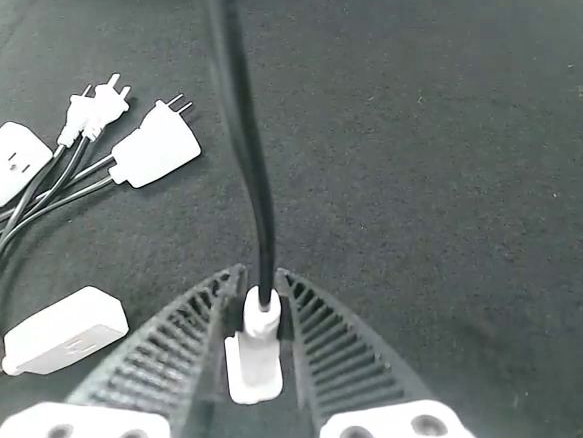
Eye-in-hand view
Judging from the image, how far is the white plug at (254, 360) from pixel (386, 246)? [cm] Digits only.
12.6
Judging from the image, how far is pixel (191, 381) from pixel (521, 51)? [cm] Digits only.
30.8
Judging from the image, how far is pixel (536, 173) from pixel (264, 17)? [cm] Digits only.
22.3
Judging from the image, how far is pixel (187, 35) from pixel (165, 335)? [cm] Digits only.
30.2
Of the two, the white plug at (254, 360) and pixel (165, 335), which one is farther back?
white plug at (254, 360)
